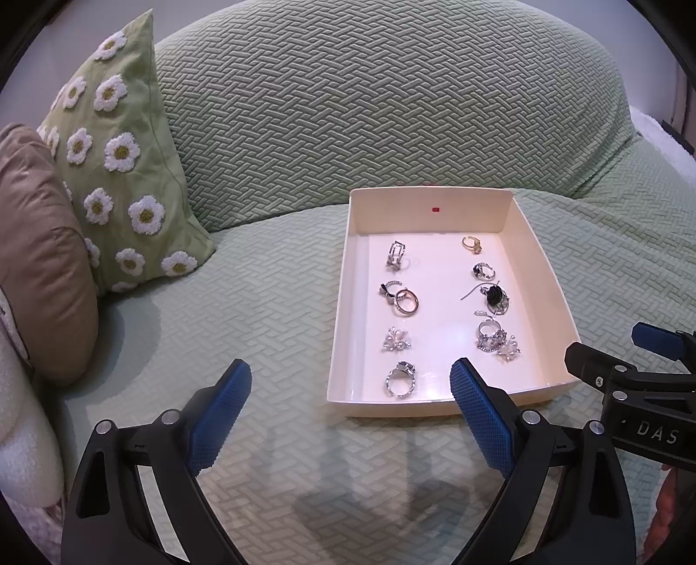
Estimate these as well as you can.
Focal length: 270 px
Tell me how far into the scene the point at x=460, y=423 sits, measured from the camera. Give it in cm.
Its depth is about 15.9 centimeters.

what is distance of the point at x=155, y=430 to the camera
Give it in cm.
Somewhere near 5.7 centimeters.

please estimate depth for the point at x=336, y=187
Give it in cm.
About 32.5 centimeters.

